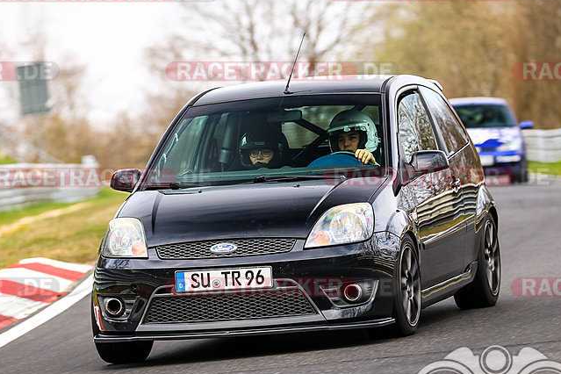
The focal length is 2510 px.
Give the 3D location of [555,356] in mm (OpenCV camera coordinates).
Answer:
(1382, 854, 12623)

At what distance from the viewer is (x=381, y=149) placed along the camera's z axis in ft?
51.3

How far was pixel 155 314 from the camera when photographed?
45.9 feet

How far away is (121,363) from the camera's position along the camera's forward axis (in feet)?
48.7

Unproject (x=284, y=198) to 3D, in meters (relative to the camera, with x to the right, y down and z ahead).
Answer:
(0.03, 0.07, 14.39)

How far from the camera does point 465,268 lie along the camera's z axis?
1714 centimetres

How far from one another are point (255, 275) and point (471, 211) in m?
4.14

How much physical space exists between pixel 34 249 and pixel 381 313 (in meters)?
18.8

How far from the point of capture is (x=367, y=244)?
1391 cm

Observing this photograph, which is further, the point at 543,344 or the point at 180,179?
the point at 180,179

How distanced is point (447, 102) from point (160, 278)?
5.94 m

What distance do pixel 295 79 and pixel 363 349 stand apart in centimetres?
417

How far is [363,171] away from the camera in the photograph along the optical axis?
15.2m

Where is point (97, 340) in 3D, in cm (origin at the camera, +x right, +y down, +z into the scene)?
(-107, 89, 1459)

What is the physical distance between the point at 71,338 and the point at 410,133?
2885mm

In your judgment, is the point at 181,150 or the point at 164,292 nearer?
the point at 164,292

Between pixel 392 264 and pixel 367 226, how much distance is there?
0.25m

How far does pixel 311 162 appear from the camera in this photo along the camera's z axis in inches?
620

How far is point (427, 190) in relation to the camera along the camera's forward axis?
52.1 feet

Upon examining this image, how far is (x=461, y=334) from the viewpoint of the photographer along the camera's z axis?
1481 centimetres
